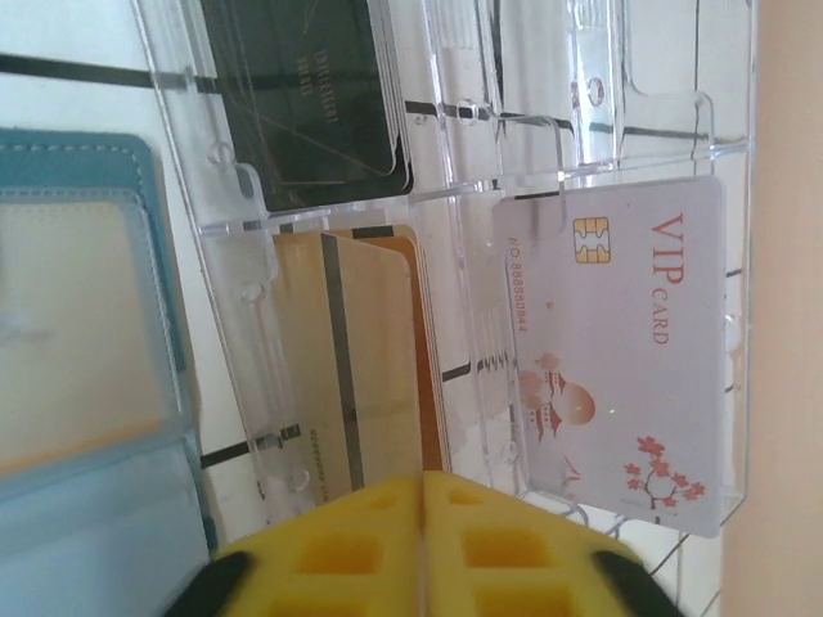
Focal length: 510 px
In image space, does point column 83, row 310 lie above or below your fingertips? Above
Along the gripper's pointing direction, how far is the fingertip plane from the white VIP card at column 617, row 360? About 0.042 m
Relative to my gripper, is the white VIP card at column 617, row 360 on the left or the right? Right
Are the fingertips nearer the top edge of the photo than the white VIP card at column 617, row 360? No
